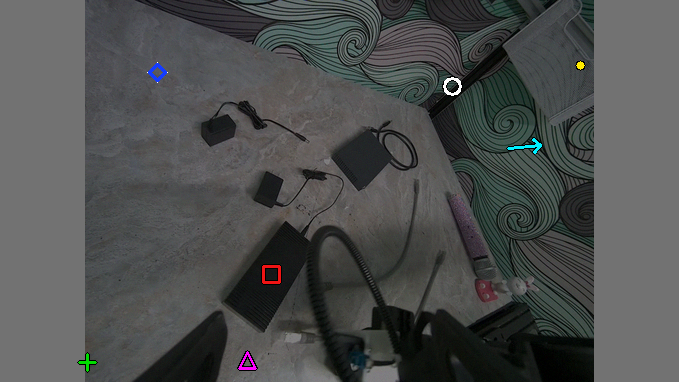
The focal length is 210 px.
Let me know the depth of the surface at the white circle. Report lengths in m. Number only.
0.896
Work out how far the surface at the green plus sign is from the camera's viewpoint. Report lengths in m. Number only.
0.203
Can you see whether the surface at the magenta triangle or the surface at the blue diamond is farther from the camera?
surface at the blue diamond
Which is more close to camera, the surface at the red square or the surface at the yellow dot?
surface at the red square
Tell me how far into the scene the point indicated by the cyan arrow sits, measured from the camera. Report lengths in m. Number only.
0.694
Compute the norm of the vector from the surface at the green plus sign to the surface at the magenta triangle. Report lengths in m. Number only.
0.163
